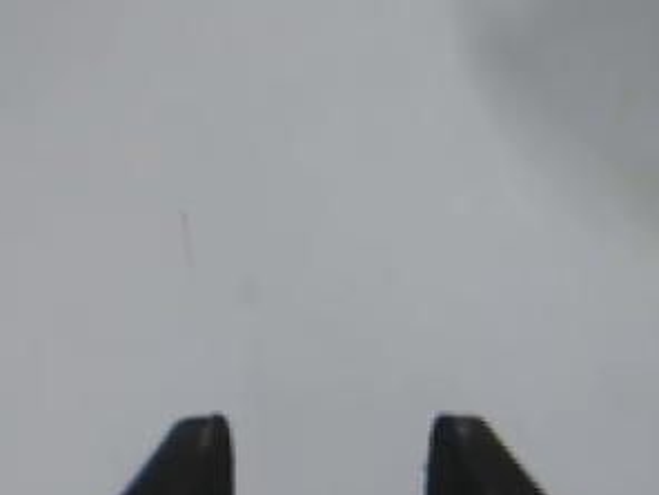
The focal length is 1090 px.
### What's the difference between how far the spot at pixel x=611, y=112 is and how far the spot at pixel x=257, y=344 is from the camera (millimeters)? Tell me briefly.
Around 104 millimeters deeper.

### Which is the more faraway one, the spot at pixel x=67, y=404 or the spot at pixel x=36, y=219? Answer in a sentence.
My answer is the spot at pixel x=36, y=219.

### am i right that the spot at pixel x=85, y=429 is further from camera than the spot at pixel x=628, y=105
No.

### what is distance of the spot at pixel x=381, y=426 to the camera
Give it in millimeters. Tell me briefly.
438 millimeters.

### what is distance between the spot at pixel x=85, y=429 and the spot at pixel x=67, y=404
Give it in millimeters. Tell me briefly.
About 15 millimeters, straight-line.

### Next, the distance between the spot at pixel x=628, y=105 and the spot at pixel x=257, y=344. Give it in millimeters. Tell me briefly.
244 millimeters

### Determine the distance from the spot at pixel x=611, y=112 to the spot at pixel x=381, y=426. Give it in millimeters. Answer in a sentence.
They're about 229 millimeters apart.

